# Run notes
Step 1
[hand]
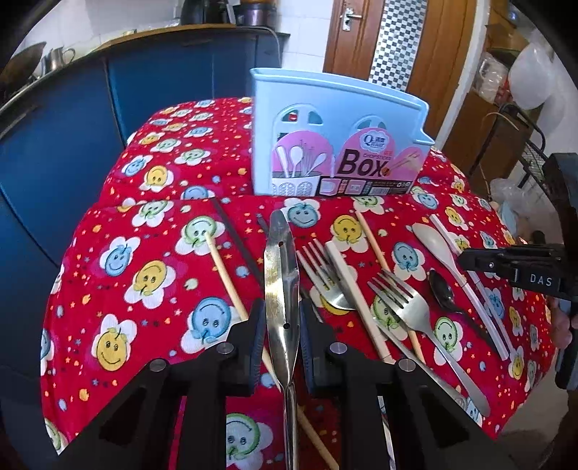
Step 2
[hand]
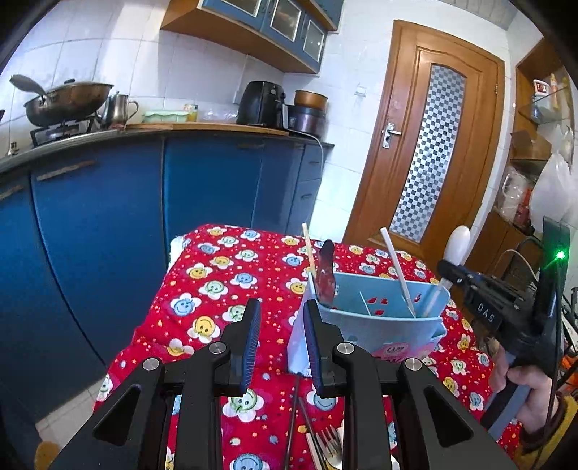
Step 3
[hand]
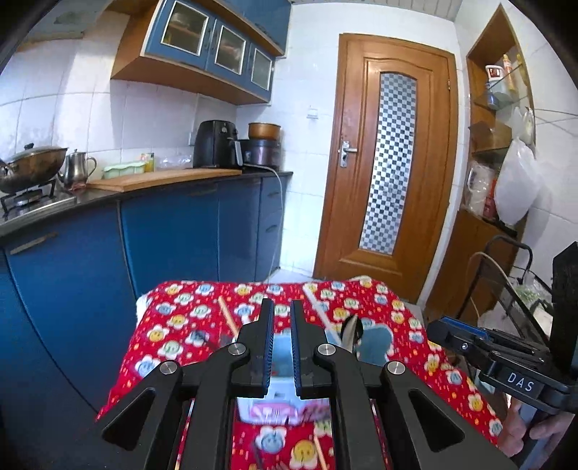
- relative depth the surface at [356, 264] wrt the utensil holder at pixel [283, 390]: 138.6 cm
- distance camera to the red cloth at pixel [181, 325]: 35.9 cm
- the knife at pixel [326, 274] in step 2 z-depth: 15.2 cm
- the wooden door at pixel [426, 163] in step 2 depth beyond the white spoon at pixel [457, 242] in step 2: 97.7 cm
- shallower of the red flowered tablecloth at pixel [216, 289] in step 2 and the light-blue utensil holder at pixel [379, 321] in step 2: the light-blue utensil holder
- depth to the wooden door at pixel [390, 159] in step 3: 126.4 cm
